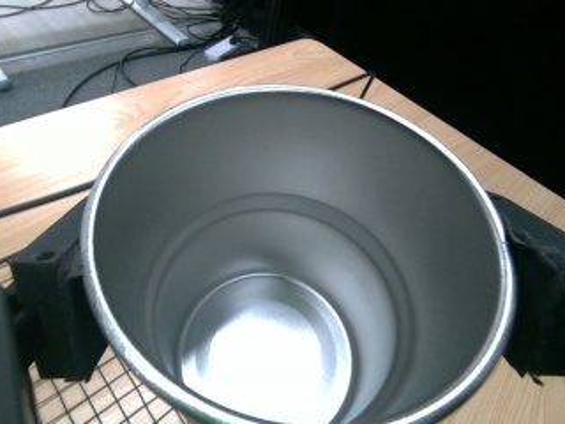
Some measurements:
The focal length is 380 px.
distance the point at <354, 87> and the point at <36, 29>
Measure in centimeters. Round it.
181 cm

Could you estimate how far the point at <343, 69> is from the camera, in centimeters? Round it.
56 cm

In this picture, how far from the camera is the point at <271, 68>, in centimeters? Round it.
53 cm

